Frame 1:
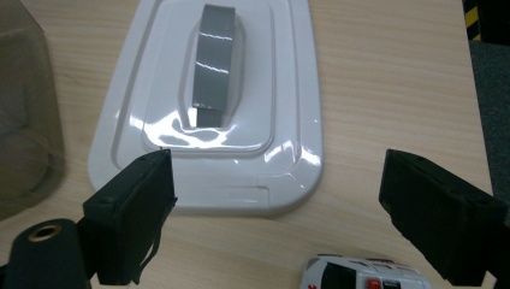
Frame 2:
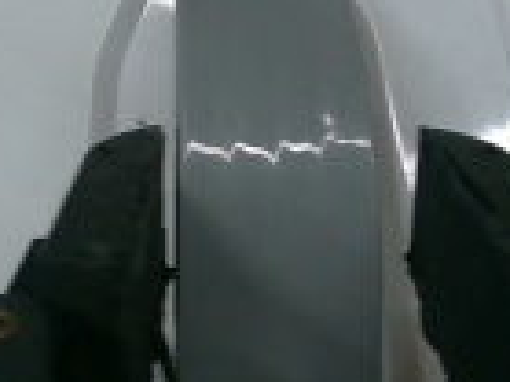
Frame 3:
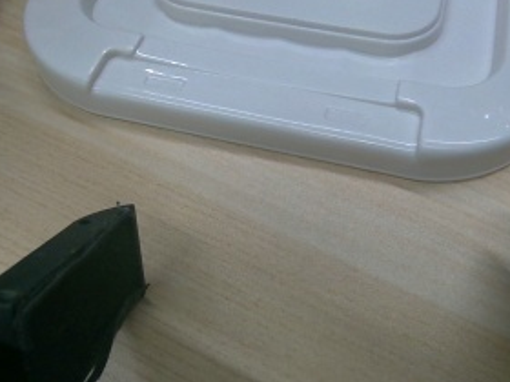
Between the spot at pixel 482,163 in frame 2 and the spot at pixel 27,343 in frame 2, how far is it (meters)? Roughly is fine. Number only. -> 0.06
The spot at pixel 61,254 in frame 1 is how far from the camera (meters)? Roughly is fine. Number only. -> 0.05
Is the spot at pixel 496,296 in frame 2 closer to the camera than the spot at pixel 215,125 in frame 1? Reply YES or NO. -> YES
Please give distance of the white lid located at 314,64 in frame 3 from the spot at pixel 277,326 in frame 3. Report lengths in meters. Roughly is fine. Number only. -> 0.08
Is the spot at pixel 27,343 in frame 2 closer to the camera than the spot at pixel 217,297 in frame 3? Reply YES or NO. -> YES
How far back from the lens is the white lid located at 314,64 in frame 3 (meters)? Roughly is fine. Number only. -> 0.12
